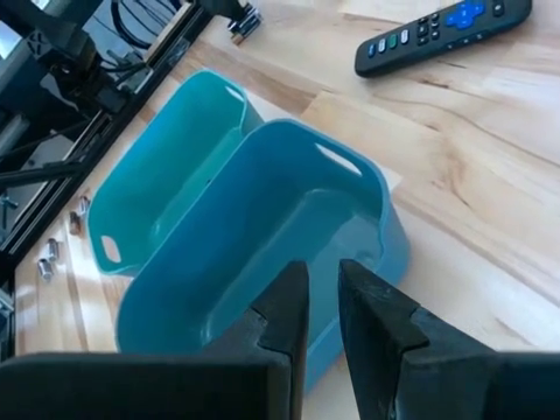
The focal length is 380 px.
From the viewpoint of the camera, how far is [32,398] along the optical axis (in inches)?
1.39

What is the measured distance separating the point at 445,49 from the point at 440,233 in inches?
6.22

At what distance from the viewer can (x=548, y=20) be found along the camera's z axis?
273mm

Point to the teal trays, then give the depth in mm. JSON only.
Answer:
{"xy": [291, 210], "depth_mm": 330}

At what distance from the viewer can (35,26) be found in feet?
1.766

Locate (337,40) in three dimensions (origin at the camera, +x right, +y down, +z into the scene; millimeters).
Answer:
(64, -188, 418)

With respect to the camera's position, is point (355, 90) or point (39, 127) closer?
point (355, 90)

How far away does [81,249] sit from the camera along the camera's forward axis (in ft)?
1.895

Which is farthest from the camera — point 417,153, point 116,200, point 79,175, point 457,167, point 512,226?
point 79,175

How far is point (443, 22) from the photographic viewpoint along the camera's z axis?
1.002ft

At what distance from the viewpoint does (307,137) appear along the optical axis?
0.265 metres

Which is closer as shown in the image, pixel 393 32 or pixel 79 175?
pixel 393 32

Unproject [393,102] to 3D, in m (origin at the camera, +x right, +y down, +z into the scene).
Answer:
(0.099, -0.094, 0.327)

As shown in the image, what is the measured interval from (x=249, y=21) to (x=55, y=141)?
0.672m

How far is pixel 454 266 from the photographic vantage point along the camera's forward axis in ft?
0.767

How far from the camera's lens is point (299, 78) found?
42.9 centimetres

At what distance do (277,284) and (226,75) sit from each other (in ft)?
1.665

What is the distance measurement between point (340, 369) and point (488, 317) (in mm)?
97
